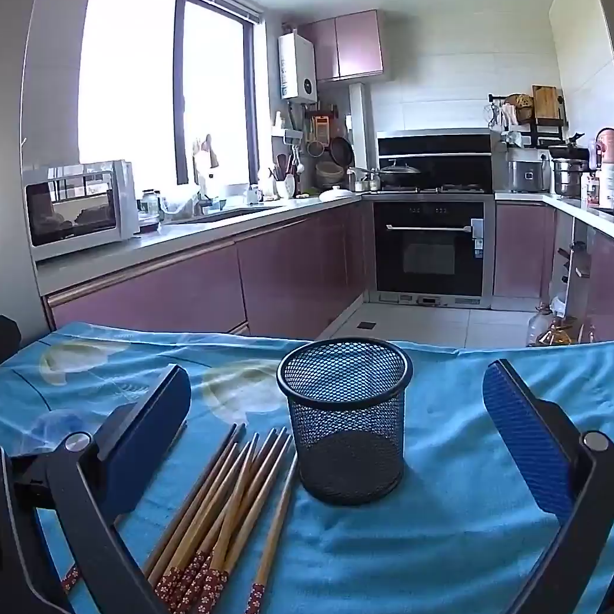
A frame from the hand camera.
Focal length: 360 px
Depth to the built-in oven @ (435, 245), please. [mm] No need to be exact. 2298
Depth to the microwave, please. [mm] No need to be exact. 796
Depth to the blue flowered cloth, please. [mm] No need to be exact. 159
